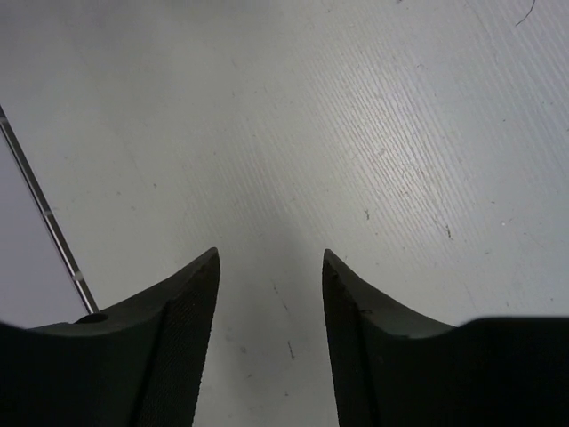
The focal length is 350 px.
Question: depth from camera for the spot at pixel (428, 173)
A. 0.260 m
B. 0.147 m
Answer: A.

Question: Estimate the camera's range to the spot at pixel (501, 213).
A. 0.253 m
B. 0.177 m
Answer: A.

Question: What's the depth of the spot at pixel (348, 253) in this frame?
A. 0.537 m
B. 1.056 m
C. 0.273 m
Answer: C.

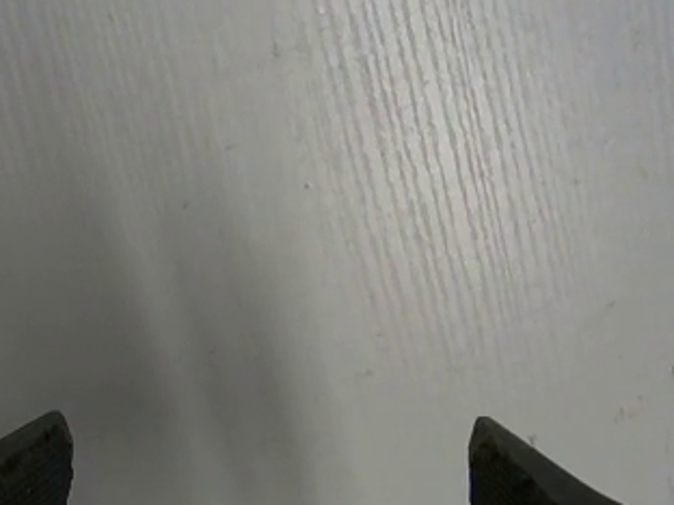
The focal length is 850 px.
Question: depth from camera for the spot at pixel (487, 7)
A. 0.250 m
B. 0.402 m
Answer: A.

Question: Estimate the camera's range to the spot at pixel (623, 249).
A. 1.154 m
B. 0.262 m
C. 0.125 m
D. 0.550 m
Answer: B.

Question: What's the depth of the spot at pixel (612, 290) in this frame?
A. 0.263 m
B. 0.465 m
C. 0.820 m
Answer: A.

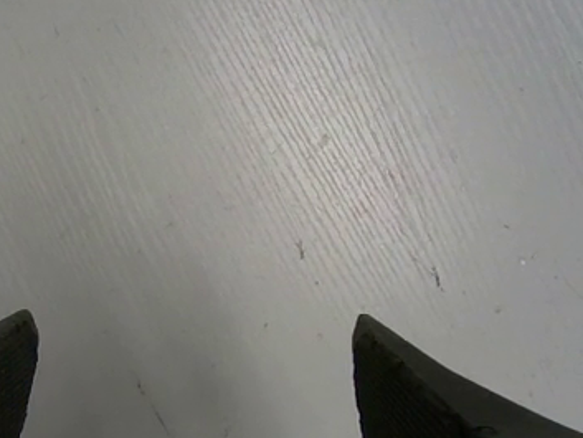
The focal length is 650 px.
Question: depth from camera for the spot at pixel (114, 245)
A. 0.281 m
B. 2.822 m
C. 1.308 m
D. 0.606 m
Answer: A.

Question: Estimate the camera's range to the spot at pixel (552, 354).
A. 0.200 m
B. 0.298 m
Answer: B.

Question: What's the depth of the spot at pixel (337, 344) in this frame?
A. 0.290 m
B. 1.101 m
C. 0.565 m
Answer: A.

